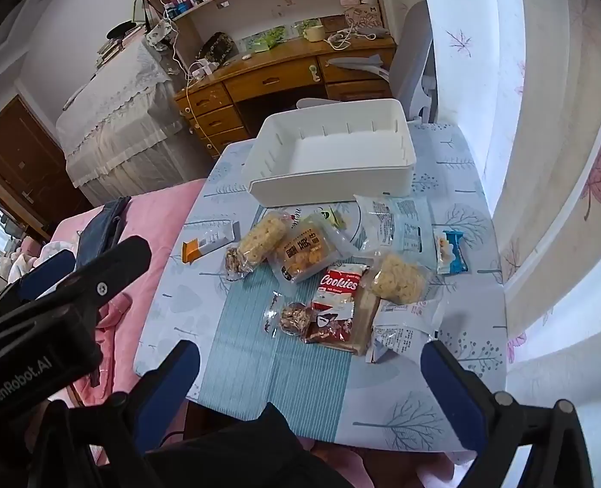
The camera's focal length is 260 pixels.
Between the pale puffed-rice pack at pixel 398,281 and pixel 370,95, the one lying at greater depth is pixel 370,95.
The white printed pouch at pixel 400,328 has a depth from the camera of 272 millimetres.
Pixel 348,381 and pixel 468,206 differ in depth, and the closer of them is pixel 348,381.
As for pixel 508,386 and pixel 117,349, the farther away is pixel 117,349.
